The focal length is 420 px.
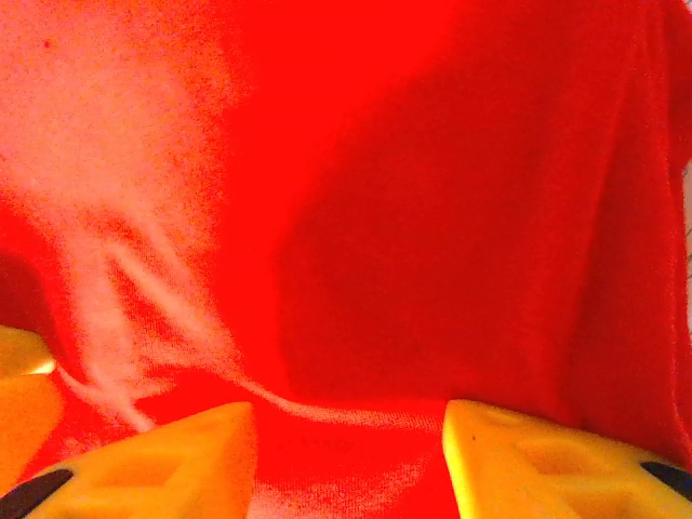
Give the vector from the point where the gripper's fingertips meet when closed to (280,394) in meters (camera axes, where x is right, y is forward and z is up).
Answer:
(-0.018, 0.010, 0.003)

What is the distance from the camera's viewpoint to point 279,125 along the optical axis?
0.089 m

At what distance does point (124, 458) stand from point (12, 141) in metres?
0.096

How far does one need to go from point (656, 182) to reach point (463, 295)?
0.037 metres

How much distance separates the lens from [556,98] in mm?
70

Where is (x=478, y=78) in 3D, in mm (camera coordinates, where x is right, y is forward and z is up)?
(23, 74, 32)

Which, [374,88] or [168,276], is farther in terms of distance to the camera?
[168,276]

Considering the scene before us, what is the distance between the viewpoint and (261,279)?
98 mm

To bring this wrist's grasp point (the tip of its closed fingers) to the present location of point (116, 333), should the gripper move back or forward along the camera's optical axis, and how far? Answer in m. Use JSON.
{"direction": "forward", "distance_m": 0.028}

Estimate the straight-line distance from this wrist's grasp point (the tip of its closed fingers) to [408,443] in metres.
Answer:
0.013

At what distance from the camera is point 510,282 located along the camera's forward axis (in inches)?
3.13

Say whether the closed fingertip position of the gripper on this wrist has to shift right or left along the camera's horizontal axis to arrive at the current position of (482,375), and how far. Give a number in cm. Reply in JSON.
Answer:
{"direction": "right", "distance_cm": 2.6}

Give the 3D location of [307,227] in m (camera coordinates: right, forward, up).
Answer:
(-0.009, 0.092, 0.007)

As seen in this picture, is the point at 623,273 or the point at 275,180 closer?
the point at 623,273

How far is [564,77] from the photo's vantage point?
0.226 ft

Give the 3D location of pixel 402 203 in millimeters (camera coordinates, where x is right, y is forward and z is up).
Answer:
(11, 85, 11)

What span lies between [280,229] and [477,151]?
0.044 metres

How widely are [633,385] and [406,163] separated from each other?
0.183 ft

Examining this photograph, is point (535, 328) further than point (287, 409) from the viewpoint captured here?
No

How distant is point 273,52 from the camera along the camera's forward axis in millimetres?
85

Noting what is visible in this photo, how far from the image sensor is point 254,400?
10.6cm

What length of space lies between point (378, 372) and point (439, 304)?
0.83 inches

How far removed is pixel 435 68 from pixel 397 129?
0.012 meters

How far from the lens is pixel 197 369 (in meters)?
0.111

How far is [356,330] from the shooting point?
9.4 centimetres
